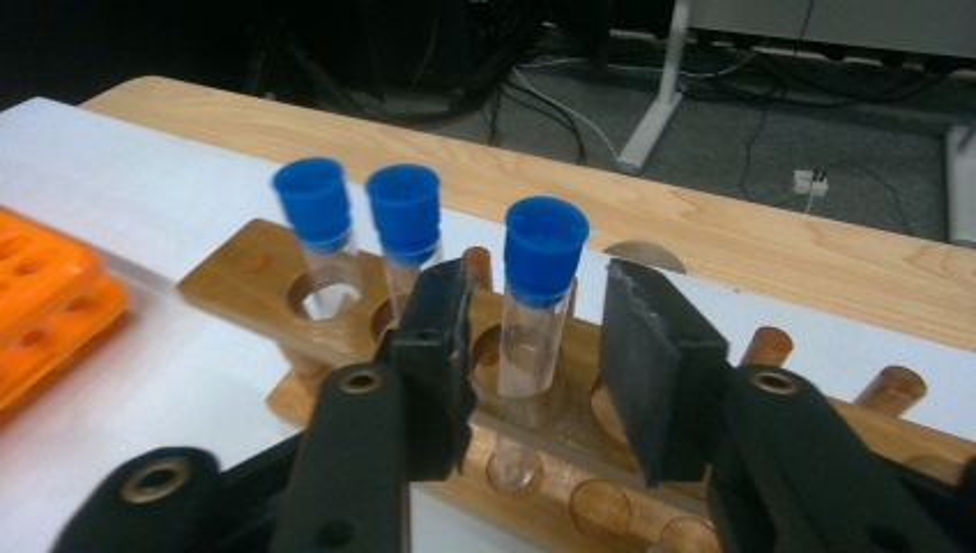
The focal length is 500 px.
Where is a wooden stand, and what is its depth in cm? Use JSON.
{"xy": [588, 510], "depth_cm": 16.4}
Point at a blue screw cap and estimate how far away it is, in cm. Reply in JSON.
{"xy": [309, 180], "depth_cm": 11.5}
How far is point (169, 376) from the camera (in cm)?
23.1
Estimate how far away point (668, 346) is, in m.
0.07
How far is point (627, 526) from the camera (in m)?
0.16
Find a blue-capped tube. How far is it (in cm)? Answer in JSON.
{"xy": [546, 224], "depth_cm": 9.6}
